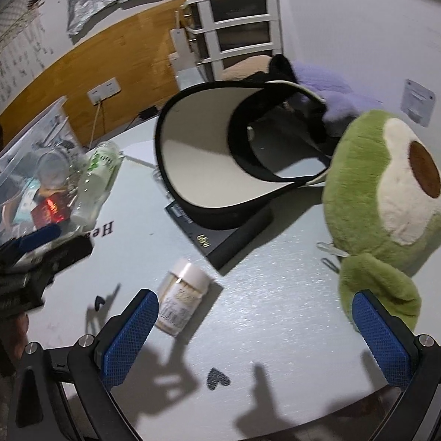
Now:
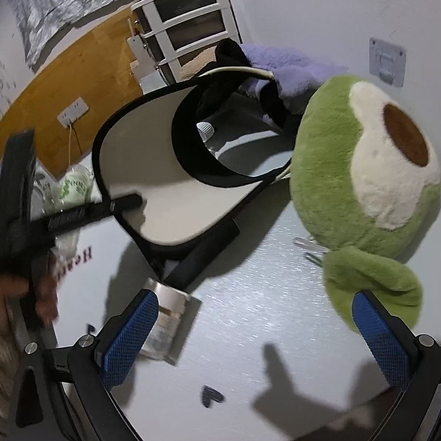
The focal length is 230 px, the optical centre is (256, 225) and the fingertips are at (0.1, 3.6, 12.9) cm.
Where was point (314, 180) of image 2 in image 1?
[346, 194]
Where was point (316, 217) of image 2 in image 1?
[344, 224]
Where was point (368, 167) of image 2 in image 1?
[391, 190]
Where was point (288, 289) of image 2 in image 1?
[305, 287]
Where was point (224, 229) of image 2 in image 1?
[257, 222]
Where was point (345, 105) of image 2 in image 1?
[379, 136]
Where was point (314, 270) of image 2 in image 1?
[330, 273]
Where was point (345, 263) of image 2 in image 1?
[361, 268]
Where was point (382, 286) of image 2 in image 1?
[387, 293]
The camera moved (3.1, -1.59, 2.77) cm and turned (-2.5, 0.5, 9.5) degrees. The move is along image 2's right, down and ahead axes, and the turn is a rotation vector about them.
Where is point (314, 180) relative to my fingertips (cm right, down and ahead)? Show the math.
Match in image 1: (346, 194)
Lens distortion: too large to triangulate
Depth ≈ 17.5 cm
Right of the camera ≈ 4.5 cm
Down from the camera ≈ -3.6 cm
Offset = (right, down, depth) − fingertips = (4.5, -3.6, 17.5) − (0.1, 3.6, 12.9) = (4.4, -7.2, 4.6) cm
If I closed now, would that point be between the fingertips? no
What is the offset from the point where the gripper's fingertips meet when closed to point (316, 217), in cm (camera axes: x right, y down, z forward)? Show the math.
Match in image 1: (344, 224)
Lens distortion: too large to triangulate
Depth ≈ 17.7 cm
Right of the camera = (x − centre x) × depth ÷ focal length = (316 − 256) × 17.7 ÷ 230 = 4.6 cm
Down from the camera = (y − centre y) × depth ÷ focal length = (217 − 225) × 17.7 ÷ 230 = -0.6 cm
Offset = (right, down, depth) − fingertips = (4.6, -0.6, 17.7) − (0.1, 3.6, 12.9) = (4.5, -4.2, 4.8) cm
If I closed now, would that point be between the fingertips? no
